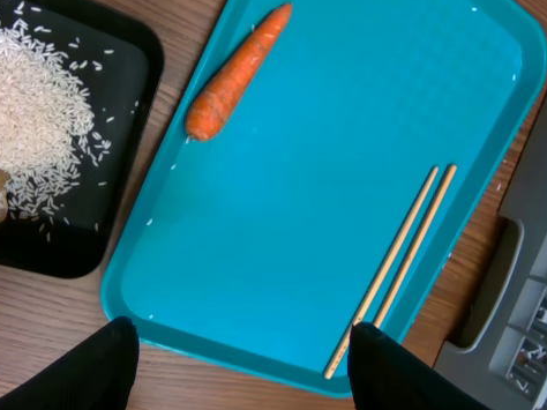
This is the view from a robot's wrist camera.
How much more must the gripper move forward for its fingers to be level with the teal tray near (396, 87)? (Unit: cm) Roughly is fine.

28 centimeters

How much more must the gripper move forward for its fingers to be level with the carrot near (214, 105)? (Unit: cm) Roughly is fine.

21 centimeters

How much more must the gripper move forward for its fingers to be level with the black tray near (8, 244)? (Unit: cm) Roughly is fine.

17 centimeters

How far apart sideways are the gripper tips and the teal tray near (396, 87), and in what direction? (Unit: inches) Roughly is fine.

Right by 5 inches

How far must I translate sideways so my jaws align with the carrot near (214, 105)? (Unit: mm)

Left by 23 millimeters

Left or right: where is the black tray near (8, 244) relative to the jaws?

Left

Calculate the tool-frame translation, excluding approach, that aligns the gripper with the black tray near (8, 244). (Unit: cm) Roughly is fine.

Left by 18 centimeters; down by 8 centimeters

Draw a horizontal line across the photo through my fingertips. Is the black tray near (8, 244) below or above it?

Above

